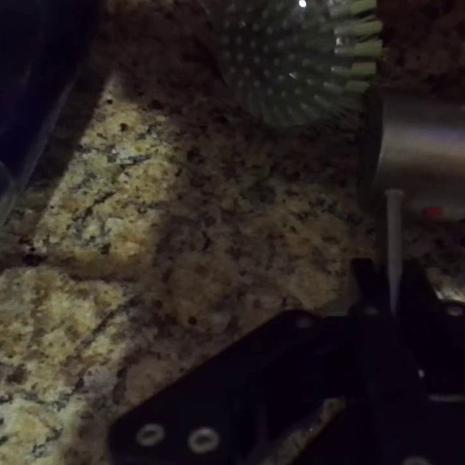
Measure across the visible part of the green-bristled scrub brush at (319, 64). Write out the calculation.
Actual size ≈ 6.2 cm
Edge pixels: (221, 64), (376, 64)
Apparent size = 376 - 221 = 155 px
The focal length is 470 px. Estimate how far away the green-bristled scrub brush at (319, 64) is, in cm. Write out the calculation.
Depth = focal length × actual size / apparent size = 470 × 6.2 / 155 = 18.8 cm
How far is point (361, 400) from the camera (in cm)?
9.1
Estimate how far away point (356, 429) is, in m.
0.09
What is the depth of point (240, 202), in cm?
21.9
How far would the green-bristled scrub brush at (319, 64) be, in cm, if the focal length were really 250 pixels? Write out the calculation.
Depth = focal length × actual size / apparent size = 250 × 6.2 / 155 = 10.0 cm
